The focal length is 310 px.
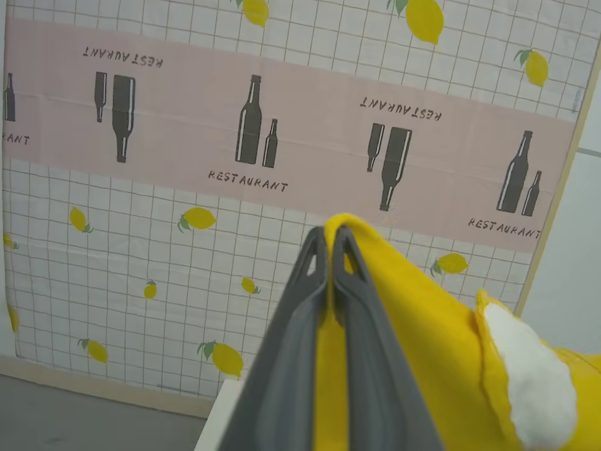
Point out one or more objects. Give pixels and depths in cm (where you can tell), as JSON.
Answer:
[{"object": "upright printed panel", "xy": [268, 126], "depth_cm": 62.9}, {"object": "garment", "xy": [437, 339]}]

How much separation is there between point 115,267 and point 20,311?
28.9 cm

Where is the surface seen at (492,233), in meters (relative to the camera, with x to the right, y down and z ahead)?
(0.433, 0.018, 0.664)

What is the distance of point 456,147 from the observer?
0.623 m

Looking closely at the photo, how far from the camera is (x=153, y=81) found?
61.7 centimetres

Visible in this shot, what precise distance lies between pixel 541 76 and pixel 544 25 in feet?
0.323

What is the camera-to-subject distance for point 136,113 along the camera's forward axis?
634 millimetres

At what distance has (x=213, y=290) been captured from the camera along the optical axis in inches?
28.58

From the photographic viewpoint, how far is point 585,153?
751 mm

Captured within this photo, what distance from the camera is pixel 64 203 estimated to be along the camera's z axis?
2.262 ft

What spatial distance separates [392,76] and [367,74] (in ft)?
0.164

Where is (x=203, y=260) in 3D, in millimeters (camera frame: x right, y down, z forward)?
(-218, 78, 709)

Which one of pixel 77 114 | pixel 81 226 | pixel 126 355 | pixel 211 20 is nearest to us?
pixel 211 20

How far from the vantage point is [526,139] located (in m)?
0.611

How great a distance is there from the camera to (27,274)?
737 mm

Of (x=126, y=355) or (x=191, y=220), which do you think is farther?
(x=126, y=355)

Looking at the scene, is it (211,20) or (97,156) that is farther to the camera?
(97,156)

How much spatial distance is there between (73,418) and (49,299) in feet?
0.982
